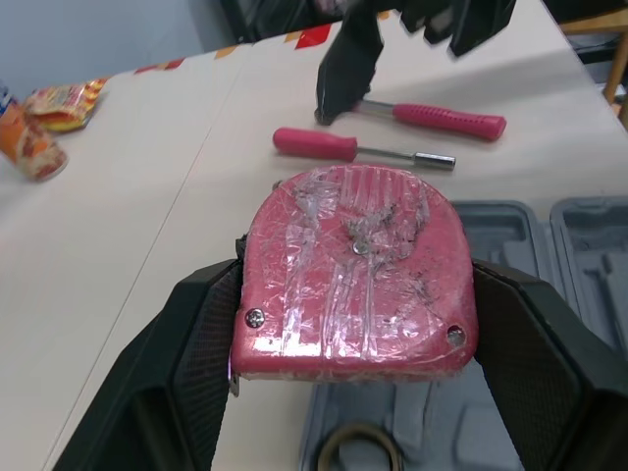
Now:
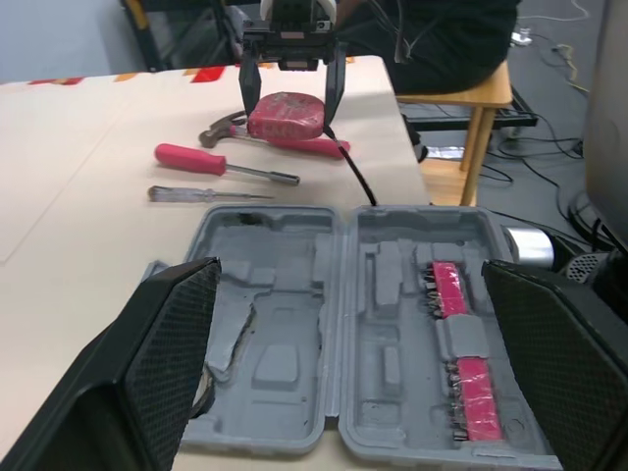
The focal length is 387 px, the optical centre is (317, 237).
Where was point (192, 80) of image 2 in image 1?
[297, 46]
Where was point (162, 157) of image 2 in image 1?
[283, 144]
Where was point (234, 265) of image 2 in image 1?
hidden
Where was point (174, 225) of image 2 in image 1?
hidden
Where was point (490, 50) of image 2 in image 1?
out of view
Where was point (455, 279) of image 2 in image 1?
out of view
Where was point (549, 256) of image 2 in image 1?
out of view
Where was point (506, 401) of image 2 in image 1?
out of view
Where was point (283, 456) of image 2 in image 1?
out of view
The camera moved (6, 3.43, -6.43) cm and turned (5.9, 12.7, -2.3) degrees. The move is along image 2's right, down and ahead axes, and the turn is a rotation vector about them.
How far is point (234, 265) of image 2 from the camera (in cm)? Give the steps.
Match in image 1: hidden, so can't triangulate
Estimated depth ≈ 29.7 cm
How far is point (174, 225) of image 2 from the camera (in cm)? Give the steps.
Match in image 1: hidden, so can't triangulate
Estimated depth ≈ 35.2 cm
